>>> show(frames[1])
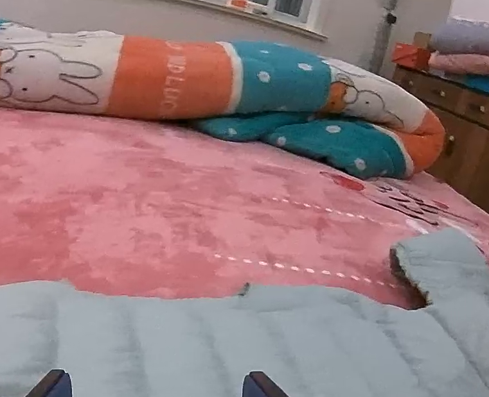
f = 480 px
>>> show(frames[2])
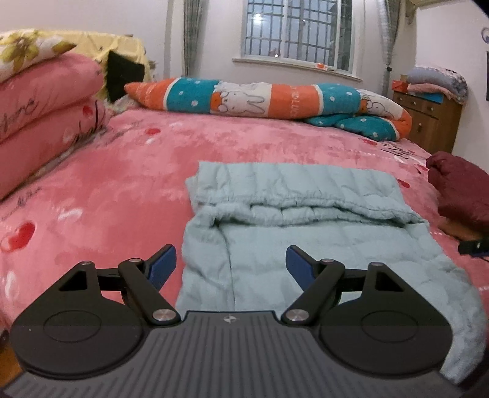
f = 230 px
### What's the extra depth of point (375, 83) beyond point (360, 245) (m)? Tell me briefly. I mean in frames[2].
Roughly 1.771 m farther from the camera.

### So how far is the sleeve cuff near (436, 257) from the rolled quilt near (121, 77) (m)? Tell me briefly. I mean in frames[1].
Close to 0.635 m.

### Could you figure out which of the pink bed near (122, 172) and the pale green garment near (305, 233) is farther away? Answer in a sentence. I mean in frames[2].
It would be the pink bed.

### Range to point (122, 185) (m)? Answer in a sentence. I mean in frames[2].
The camera is 0.435 m from point (122, 185).

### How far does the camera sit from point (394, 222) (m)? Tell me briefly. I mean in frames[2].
Around 0.316 m.

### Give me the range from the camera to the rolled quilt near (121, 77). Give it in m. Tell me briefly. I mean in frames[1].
Depth: 0.858 m.

